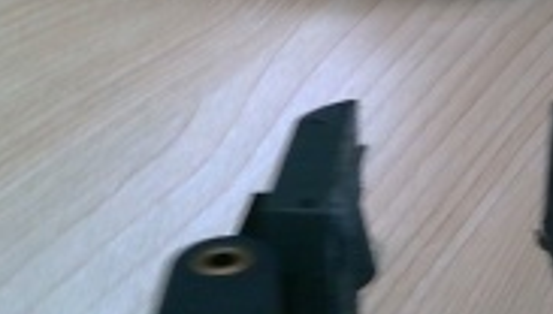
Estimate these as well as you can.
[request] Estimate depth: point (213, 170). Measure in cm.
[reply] 17.7 centimeters.
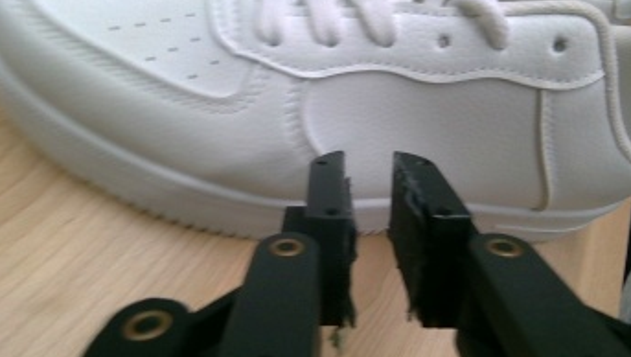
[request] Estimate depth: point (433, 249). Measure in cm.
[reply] 7.8 centimeters.
